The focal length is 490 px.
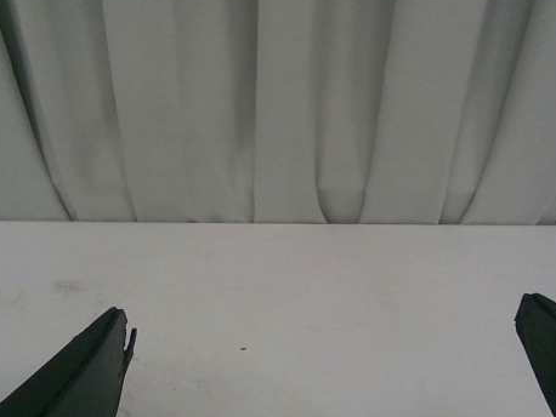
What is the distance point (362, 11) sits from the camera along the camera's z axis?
461 mm

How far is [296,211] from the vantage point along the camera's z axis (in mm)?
594

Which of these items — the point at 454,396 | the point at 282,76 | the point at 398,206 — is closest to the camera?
the point at 454,396

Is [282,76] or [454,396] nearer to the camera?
[454,396]

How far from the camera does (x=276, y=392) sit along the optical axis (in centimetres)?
39.3

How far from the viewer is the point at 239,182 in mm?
570

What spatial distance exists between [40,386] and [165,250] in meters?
0.492

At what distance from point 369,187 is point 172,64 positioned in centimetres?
25.9

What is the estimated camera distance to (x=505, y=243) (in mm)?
580

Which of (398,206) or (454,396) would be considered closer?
(454,396)

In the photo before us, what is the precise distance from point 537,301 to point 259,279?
0.432m

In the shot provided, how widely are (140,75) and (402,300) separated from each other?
0.344m

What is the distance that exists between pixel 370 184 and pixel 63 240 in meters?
0.372

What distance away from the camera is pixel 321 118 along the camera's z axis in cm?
52.0

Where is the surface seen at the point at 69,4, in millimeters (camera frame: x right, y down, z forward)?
(-197, -193, 445)

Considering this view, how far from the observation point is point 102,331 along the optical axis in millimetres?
91

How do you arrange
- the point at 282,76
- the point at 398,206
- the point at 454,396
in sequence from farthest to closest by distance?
the point at 398,206
the point at 282,76
the point at 454,396

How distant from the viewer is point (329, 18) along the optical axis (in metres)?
0.461

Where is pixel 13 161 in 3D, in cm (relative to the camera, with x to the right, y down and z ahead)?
(-30.3, -5.4, 54.2)

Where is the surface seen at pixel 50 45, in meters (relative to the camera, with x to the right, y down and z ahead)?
(-0.222, -0.159, 0.459)

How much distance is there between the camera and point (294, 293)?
499mm

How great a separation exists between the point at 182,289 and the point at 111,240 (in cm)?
13.3

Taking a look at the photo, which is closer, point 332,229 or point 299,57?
point 299,57
